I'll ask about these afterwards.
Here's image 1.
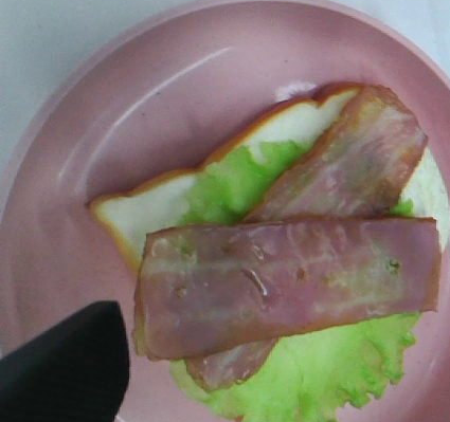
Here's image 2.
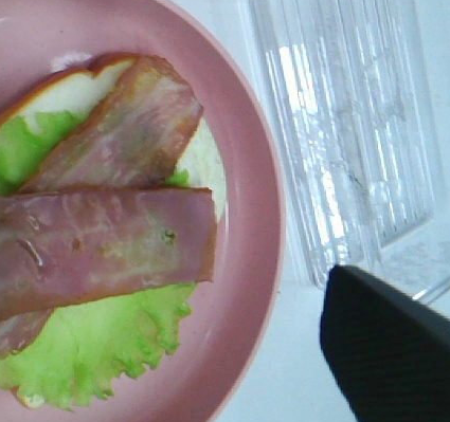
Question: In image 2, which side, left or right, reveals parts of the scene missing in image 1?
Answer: Right

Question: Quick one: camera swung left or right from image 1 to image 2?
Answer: Right

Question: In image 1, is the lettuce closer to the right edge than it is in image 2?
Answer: Yes

